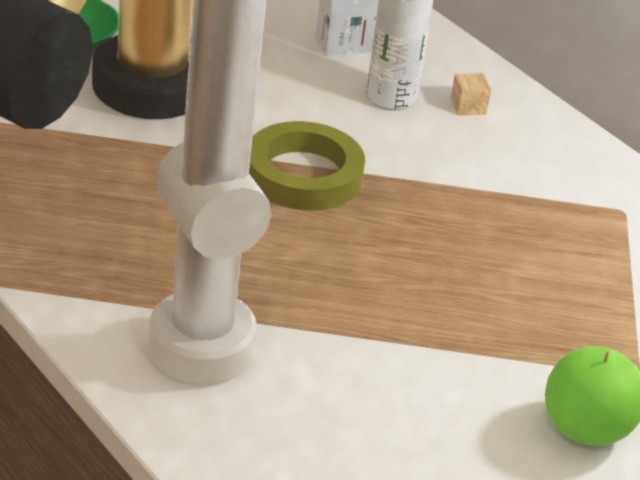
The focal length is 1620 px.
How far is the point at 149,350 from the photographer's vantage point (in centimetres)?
131.7

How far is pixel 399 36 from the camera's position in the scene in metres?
1.592

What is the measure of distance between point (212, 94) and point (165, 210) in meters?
0.342

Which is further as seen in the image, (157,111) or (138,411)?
(157,111)

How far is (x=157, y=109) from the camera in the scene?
1581 millimetres

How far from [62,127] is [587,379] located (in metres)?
0.595

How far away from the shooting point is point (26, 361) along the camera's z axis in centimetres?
233.8

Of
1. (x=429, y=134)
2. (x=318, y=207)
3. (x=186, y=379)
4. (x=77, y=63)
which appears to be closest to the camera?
(x=77, y=63)

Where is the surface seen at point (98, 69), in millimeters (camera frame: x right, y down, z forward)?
(-218, -168, 1593)

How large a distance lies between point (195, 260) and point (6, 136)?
380 mm

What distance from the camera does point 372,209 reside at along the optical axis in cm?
151.1

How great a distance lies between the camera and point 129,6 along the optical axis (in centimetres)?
155.0

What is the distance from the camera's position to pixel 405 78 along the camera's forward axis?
162.3cm

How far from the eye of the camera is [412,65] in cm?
161.7

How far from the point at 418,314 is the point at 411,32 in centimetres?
33.0

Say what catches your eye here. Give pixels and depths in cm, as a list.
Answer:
- cube [470,94]: 164.1 cm

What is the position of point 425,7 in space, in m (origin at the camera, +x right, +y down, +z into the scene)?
(0.103, -0.227, 1.580)

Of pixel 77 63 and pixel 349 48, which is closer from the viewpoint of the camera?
pixel 77 63
